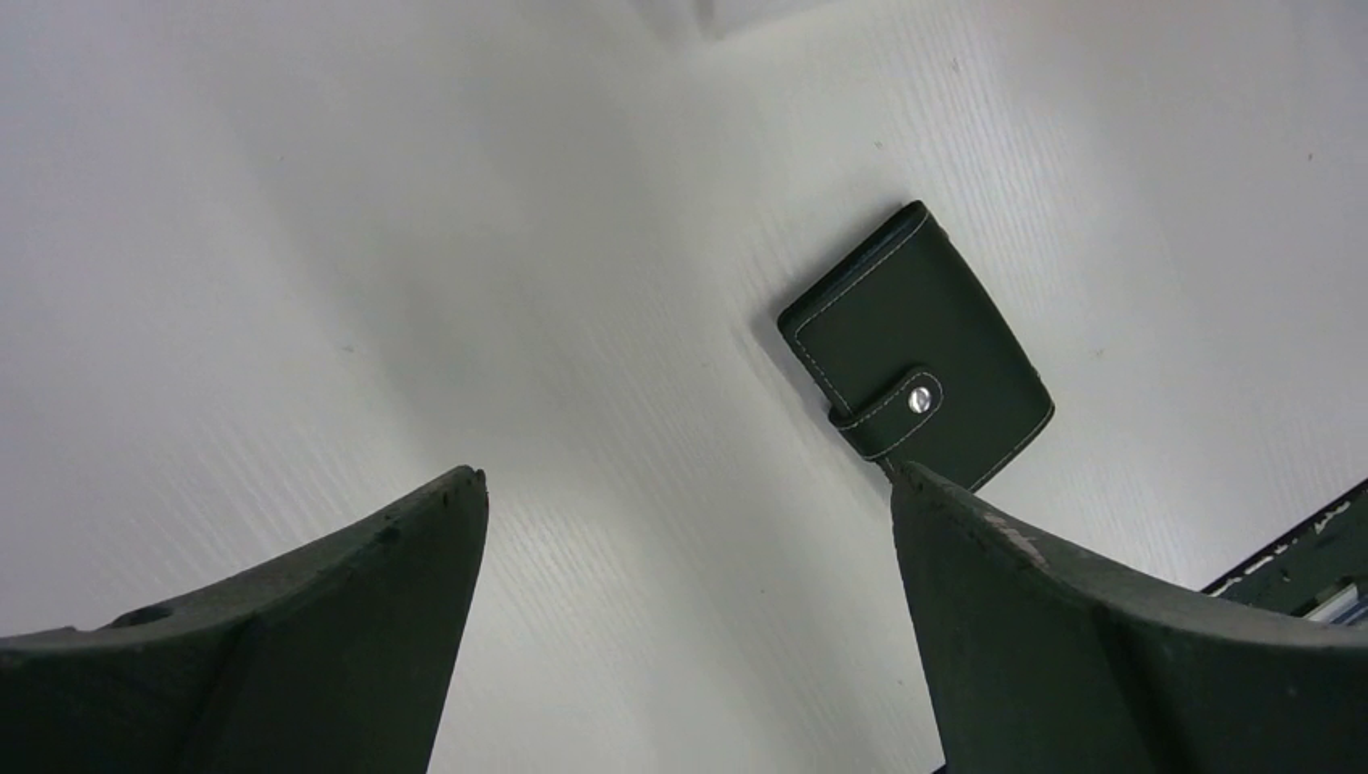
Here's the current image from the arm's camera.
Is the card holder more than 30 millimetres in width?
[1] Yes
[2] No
[1]
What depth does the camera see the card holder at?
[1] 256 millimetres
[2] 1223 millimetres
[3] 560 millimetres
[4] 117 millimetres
[1]
